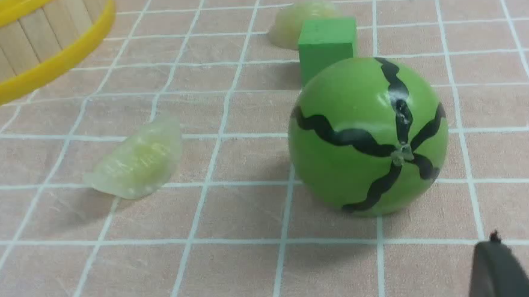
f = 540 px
Prompt: How wide is the dumpling near x=136, y=160, so I know how far to open the claw?
Response: 34mm

Prompt: which is nearer, the toy watermelon near x=367, y=134 or the dumpling near x=136, y=160
Response: the toy watermelon

Prompt: What's the 3D distance the toy watermelon near x=367, y=134 to the dumpling near x=136, y=160?
Response: 142mm

